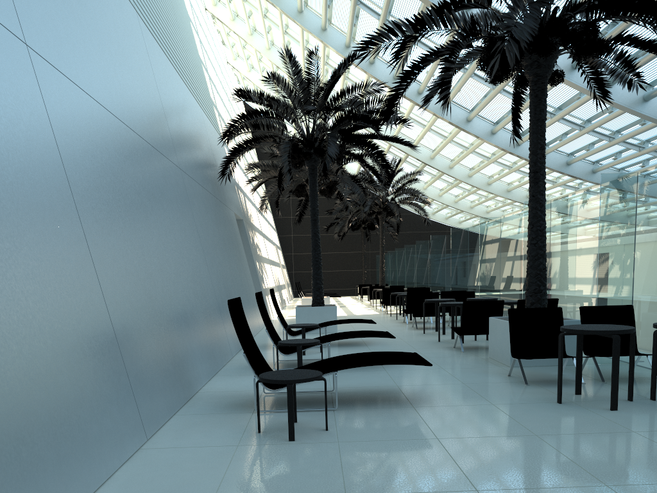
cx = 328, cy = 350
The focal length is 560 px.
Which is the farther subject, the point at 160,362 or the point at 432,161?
the point at 432,161

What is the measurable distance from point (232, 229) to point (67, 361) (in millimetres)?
11005

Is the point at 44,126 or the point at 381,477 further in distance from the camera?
the point at 44,126

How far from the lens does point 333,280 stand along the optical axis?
38.5 metres

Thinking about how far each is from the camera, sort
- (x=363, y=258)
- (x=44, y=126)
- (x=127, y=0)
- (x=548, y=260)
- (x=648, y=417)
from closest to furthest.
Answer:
(x=44, y=126) < (x=648, y=417) < (x=127, y=0) < (x=548, y=260) < (x=363, y=258)

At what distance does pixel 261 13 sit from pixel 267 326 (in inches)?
703

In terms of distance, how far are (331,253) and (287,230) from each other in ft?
11.0

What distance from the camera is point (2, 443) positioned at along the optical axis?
282 centimetres

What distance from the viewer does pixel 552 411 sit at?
539 centimetres

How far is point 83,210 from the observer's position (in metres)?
4.65

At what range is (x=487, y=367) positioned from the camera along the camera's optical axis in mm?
8008

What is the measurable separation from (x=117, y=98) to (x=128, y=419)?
4.16m

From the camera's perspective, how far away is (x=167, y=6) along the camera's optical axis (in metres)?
12.6

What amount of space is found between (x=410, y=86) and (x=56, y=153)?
17116 mm

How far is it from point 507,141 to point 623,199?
1290cm

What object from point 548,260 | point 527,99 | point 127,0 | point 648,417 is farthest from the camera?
point 527,99

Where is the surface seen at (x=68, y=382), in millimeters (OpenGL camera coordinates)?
(-1699, -207, -3663)

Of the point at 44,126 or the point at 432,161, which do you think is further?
the point at 432,161

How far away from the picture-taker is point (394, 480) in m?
3.70

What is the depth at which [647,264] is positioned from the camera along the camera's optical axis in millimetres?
7500

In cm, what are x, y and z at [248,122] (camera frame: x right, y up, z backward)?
(-175, 498, -1224)

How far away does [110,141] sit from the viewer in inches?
231

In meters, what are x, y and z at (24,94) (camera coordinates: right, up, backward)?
(-2.23, 1.87, -4.09)
